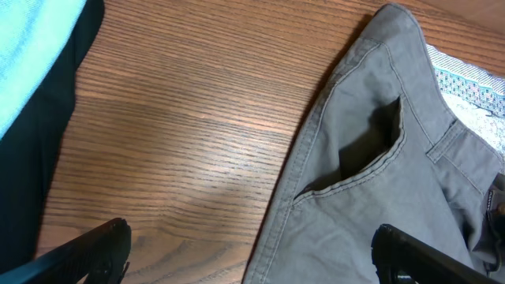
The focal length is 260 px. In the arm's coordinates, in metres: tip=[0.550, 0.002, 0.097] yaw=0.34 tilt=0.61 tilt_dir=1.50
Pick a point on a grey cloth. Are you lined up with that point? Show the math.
Grey cloth: pixel (390, 165)
Where the gripper would land if lowered vertically: (215, 200)
Gap right in the picture ≈ 0.149 m
Gap up in the picture ≈ 0.027 m
Picture right, in the arm's axes = (cos(yaw), sin(yaw)) = (cos(0.34), sin(0.34)) = (0.943, 0.333)
Picture up, in the arm's axes = (-sin(yaw), cos(yaw)) = (-0.333, 0.943)
Move = gap right · picture right + gap up · picture up = 0.149 · (0.943, 0.333) + 0.027 · (-0.333, 0.943) = (0.132, 0.075) m
New position = tip + move = (0.550, 0.002) + (0.132, 0.075) = (0.682, 0.077) m
Length of the move = √(0.132² + 0.075²) = 0.152 m
Lined up (within 0.02 m)? 0.152 ≥ 0.02, so no
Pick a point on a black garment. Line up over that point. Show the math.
Black garment: pixel (32, 137)
Where the gripper would land if lowered vertically: (215, 200)
Gap right in the picture ≈ -0.114 m
Gap up in the picture ≈ 0.041 m
Picture right, in the arm's axes = (cos(yaw), sin(yaw)) = (cos(0.34), sin(0.34)) = (0.943, 0.333)
Picture up, in the arm's axes = (-sin(yaw), cos(yaw)) = (-0.333, 0.943)
Move = gap right · picture right + gap up · picture up = -0.114 · (0.943, 0.333) + 0.041 · (-0.333, 0.943) = (-0.121, 0.001) m
New position = tip + move = (0.550, 0.002) + (-0.121, 0.001) = (0.429, 0.003) m
Length of the move = √((-0.121)² + 0.001²) = 0.121 m
Lined up already (within 0.02 m)? 0.121 ≥ 0.02, so no
